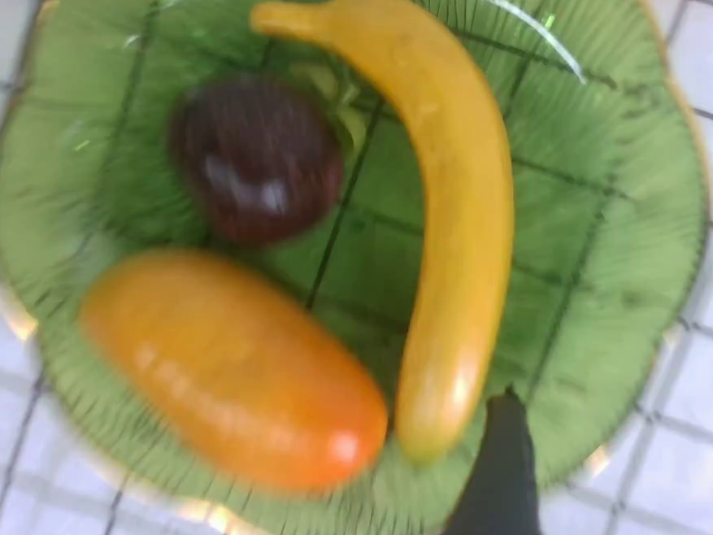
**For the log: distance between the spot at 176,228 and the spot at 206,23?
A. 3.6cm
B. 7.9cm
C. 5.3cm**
B

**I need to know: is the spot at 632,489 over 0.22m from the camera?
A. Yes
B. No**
A

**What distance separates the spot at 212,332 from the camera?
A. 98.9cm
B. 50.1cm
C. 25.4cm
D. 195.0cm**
C

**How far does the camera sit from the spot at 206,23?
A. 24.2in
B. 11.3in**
B

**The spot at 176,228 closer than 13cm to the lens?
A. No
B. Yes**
A

